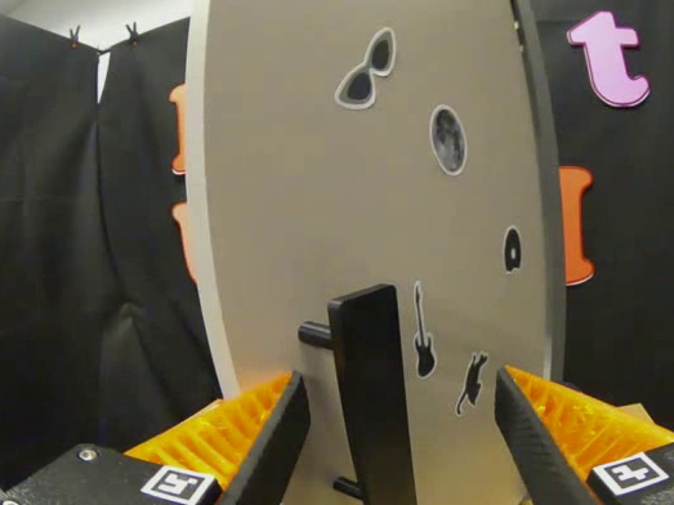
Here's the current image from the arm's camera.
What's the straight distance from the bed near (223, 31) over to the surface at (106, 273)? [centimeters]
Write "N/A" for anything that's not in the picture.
N/A
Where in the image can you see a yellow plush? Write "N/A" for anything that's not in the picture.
N/A
